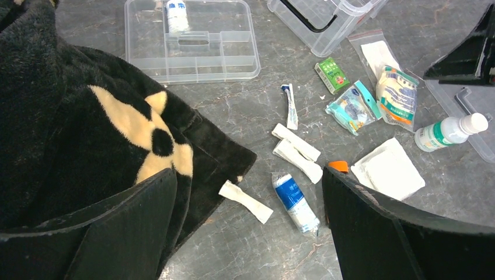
Operator: gripper close to the green carton located at <332, 76>: should it move right or left to back off?
Robot: Left
Operator: Can you tell me if the green carton located at <332, 76> is right or left of the white bottle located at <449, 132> in this shot?
Robot: Left
Operator: If the gripper moves 100 millimetres straight forward, do its fingertips overshoot the position level with the white bottle? True or false?
Robot: False
Operator: Is 100 millimetres of forward travel enough to carry the fingertips beyond the point where they line up with the green carton located at <332, 76>? True or false?
Robot: False
Operator: Given the green carton located at <332, 76>, is the white bottle down or up from it in the picture?
Robot: Down
